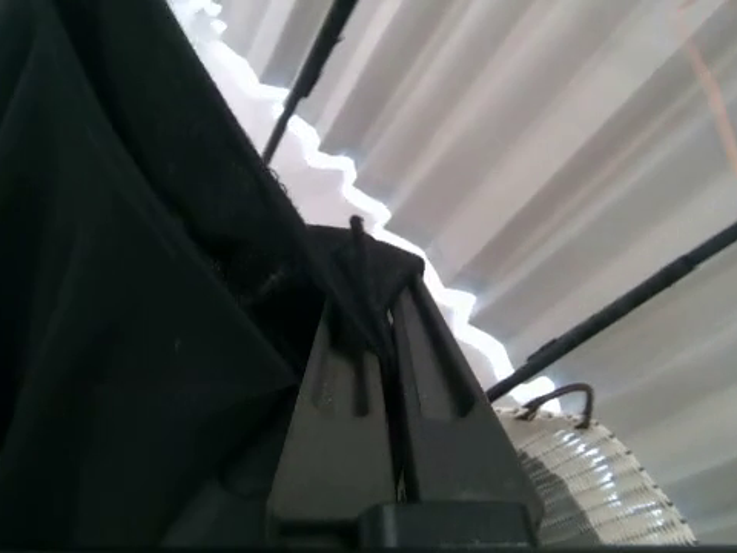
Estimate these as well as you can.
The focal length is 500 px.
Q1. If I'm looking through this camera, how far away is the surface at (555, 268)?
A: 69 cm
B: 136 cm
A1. B

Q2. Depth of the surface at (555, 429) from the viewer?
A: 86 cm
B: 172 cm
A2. A

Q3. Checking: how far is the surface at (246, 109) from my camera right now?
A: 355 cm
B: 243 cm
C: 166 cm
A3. C

